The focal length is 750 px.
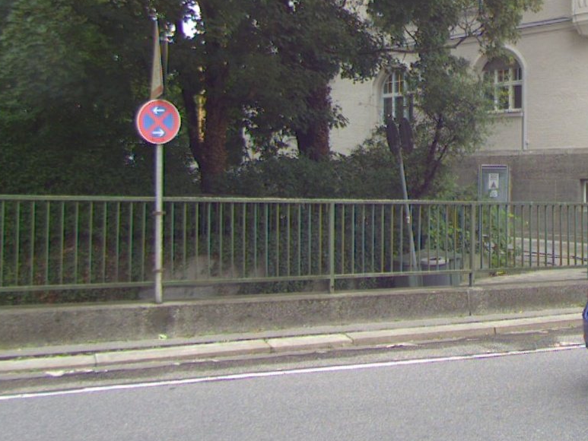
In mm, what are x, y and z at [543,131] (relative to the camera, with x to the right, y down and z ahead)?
(7776, -2655, 22390)

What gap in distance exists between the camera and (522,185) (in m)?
23.0

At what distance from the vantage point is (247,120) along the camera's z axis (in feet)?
53.0

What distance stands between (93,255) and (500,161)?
14140 millimetres

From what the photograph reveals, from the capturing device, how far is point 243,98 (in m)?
16.0

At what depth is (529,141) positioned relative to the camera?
22849 millimetres

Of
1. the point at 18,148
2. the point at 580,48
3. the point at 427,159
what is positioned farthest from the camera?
the point at 580,48

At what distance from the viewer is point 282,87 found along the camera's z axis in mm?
12456

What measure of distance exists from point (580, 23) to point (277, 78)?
12.7 metres

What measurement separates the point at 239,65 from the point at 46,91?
3.23 m

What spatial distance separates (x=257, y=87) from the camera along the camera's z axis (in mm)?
11989

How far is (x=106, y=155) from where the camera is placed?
13.9m

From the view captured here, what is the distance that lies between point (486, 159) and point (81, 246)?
1438cm

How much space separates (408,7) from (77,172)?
6.20m

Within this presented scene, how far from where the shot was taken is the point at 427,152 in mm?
15482

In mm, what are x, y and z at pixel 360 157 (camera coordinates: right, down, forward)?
(1572, -1395, 17422)

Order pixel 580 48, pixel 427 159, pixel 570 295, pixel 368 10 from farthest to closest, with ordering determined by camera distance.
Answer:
1. pixel 580 48
2. pixel 427 159
3. pixel 368 10
4. pixel 570 295

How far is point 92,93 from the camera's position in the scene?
13187 mm

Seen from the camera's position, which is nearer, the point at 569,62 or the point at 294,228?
the point at 294,228

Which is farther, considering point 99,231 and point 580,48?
point 580,48

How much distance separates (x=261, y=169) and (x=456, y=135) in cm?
388

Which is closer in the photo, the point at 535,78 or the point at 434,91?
the point at 434,91

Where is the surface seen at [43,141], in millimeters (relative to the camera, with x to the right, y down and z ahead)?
(-3999, -1276, 13344)
